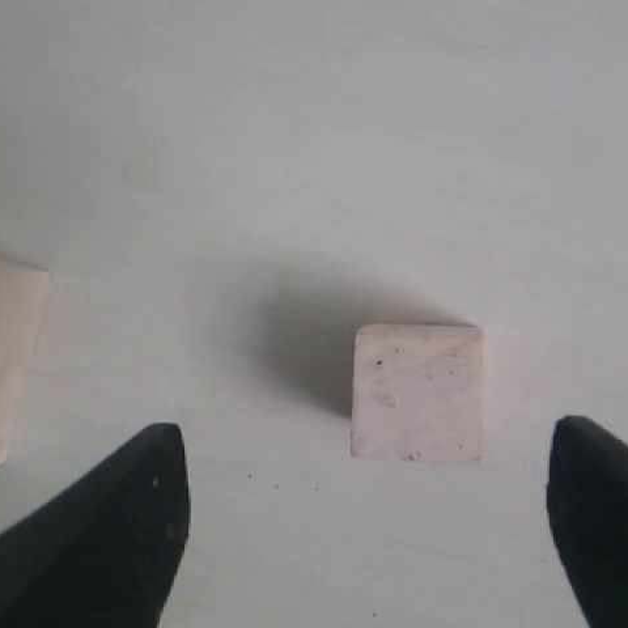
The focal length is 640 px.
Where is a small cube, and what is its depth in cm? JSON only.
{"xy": [419, 412], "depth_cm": 19.5}
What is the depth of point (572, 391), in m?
0.226
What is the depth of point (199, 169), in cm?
24.9
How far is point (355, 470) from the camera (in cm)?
23.8
